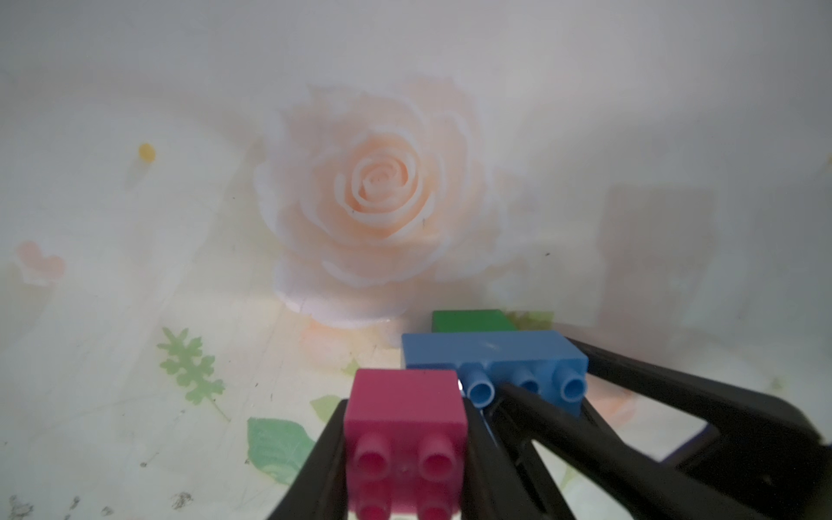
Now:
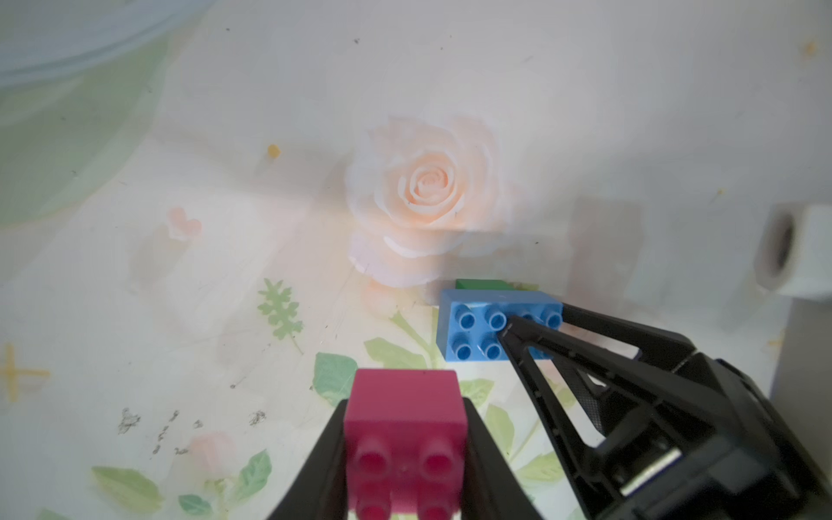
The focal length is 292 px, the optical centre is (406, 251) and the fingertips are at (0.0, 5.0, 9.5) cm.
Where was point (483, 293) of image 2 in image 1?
[465, 340]
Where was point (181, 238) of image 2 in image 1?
[40, 283]
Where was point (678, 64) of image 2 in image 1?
out of view
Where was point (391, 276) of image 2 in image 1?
[338, 314]
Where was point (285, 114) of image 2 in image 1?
[156, 97]
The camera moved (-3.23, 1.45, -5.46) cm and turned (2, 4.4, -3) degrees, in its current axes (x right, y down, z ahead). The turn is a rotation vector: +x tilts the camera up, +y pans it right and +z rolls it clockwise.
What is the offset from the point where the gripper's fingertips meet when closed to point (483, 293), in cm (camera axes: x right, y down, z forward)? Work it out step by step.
In image 1: (465, 340)
Lens distortion: small
Without the rotation = (465, 340) rotated by (-2, -4.4, 3) degrees = (438, 353)
Disparity in y = 353 - 293 = 60 px
Pixels from centre = 353 - 251 = 102 px
Depth = (focal length × move down - pixels from centre × move ahead) / disparity = (292 × 1.45 - 102 × (-5.46)) / 60 = (423.4 - (-556.92)) / 60 = 980.32 / 60 = 16.3 cm
Right of the camera = (x - centre x) × depth / focal length = (483 - 406) × 16.3 / 292 = 4.3 cm
Down from the camera = (y - centre y) × depth / focal length = (293 - 251) × 16.3 / 292 = 2.3 cm
Offset = (right, down, depth) - fingertips = (4.3, 2.3, 16.3) - (0.0, 5.0, 9.5) = (4.3, -2.7, 6.8) cm
Between the fingers? no
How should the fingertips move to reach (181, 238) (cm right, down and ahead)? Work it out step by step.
In image 1: (40, 283)
Lens distortion: small
Without the rotation = (40, 283) rotated by (-2, -4.4, 3) degrees = (-27, 275)
Disparity in x = -27 - 181 = -208 px
Pixels from centre = -27 - 406 = -433 px
Depth = (focal length × move right - pixels from centre × move ahead) / disparity = (292 × (-3.23) - (-433) × (-5.46)) / (-208) = (-943.16 - 2364.18) / (-208) = -3307.34 / (-208) = 15.9 cm
Right of the camera = (x - centre x) × depth / focal length = (181 - 406) × 15.9 / 292 = -12.3 cm
Down from the camera = (y - centre y) × depth / focal length = (238 - 251) × 15.9 / 292 = -0.7 cm
Offset = (right, down, depth) - fingertips = (-12.3, -0.7, 15.9) - (0.0, 5.0, 9.5) = (-12.3, -5.7, 6.4) cm
Between the fingers? no
